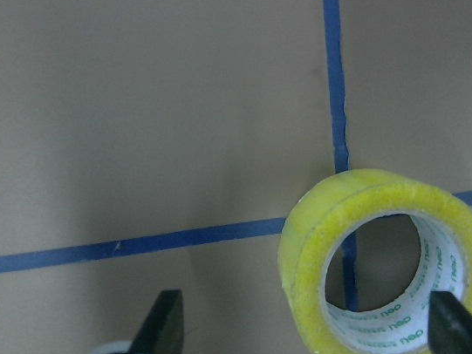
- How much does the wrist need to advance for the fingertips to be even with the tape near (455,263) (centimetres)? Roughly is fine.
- 5 cm
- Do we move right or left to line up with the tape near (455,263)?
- Right
